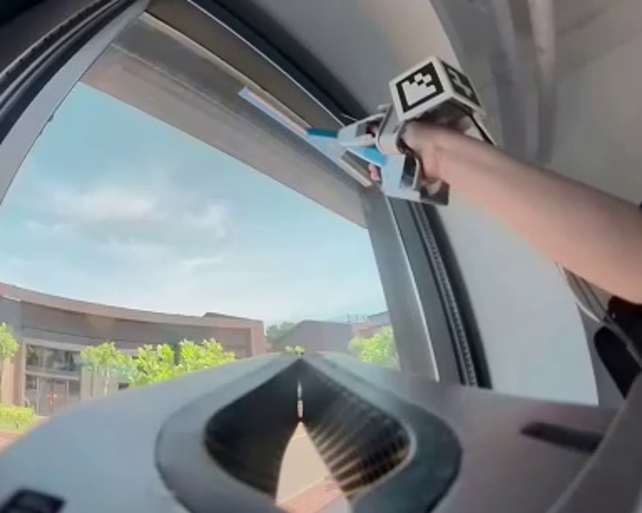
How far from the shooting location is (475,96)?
0.229m

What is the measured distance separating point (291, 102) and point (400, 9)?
295 millimetres

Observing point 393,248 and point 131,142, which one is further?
point 393,248

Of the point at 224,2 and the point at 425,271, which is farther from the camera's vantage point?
the point at 425,271

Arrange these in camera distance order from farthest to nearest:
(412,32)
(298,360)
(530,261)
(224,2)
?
(530,261) > (412,32) > (224,2) > (298,360)

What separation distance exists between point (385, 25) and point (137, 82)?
48.2 cm

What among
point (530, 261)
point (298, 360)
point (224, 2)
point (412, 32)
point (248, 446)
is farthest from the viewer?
point (530, 261)

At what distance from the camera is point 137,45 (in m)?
0.260

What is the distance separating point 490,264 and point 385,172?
50.8cm

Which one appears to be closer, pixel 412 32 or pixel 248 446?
pixel 248 446

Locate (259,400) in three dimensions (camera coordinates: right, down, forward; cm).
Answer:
(-2.0, 4.9, 8.0)

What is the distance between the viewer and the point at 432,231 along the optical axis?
2.258ft

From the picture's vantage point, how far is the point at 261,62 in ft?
1.169

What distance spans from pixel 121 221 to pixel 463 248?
771 mm

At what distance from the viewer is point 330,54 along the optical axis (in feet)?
1.433

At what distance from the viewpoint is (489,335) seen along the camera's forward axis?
0.586 m

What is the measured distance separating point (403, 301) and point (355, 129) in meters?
0.506

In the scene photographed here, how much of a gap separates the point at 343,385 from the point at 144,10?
0.514 metres

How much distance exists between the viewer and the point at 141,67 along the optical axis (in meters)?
0.285

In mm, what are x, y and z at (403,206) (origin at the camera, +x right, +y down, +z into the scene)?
(251, -148, 739)

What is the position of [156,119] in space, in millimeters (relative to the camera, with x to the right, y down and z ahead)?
(-266, -219, 323)

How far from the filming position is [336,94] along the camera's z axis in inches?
17.10

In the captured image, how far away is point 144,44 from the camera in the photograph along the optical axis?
26.4cm
